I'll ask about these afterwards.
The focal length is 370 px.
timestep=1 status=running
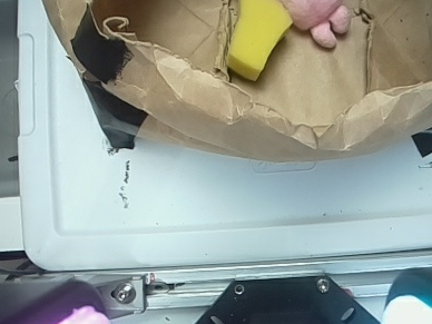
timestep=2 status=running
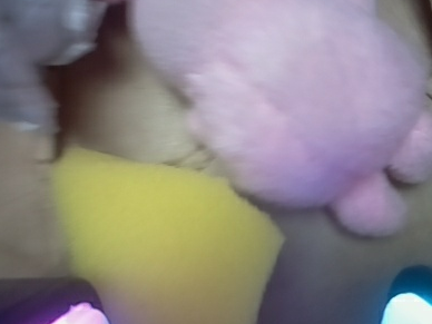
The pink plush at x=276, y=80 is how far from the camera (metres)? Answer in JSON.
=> {"answer_m": 0.063}
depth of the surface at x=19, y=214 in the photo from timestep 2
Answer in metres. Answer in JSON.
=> {"answer_m": 0.094}
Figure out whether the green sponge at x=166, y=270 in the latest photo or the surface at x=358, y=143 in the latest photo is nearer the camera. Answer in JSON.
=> {"answer": "surface at x=358, y=143 in the latest photo"}
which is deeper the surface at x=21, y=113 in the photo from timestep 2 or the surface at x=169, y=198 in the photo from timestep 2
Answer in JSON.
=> {"answer": "surface at x=169, y=198 in the photo from timestep 2"}
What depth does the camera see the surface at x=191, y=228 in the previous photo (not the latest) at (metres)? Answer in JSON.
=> {"answer_m": 0.276}
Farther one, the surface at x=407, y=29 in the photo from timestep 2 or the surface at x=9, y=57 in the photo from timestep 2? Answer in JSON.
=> {"answer": "surface at x=407, y=29 in the photo from timestep 2"}
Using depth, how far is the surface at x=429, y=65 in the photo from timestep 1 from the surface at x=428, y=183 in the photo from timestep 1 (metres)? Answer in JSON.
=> {"answer_m": 0.090}
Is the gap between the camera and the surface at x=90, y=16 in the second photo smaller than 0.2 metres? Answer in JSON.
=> {"answer": true}
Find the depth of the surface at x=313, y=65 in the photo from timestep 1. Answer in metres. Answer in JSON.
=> {"answer_m": 0.275}
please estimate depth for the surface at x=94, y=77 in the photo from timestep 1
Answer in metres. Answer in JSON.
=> {"answer_m": 0.178}
